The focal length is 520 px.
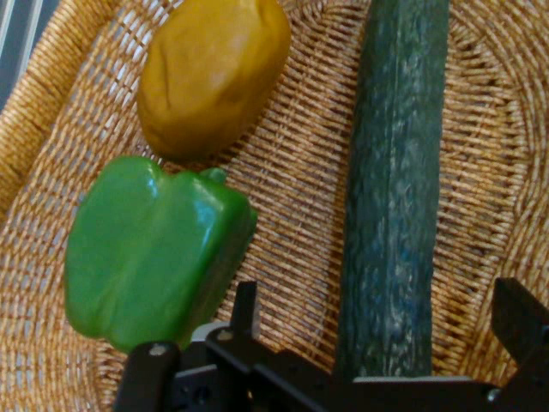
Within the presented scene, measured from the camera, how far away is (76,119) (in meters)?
0.253

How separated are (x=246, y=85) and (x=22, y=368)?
0.554 ft

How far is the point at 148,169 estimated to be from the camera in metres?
0.211

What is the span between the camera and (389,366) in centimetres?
17.9

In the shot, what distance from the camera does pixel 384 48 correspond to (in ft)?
0.737

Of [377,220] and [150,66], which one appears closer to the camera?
[377,220]

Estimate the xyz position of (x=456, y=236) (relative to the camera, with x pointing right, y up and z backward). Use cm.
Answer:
(8.2, -1.4, -23.7)

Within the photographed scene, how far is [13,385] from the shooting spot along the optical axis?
24.0 cm

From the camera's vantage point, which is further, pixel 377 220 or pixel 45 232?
pixel 45 232

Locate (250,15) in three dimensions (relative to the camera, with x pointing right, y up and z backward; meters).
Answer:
(-0.011, 0.084, -0.231)

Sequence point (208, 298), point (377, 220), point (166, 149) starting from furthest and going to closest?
point (166, 149), point (208, 298), point (377, 220)

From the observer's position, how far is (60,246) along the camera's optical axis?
0.261 metres

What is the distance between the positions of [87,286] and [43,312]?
0.226 ft

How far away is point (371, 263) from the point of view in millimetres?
192

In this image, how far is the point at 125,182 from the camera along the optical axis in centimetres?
21.0

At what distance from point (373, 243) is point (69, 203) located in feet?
0.516

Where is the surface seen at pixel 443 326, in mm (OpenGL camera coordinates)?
(73, -53, -227)

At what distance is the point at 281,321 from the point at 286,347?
1.2 cm

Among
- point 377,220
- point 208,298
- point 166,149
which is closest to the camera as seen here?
point 377,220

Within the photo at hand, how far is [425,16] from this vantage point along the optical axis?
0.737 feet

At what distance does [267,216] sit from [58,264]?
107mm

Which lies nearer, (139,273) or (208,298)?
(139,273)

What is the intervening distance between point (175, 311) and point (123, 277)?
24 mm
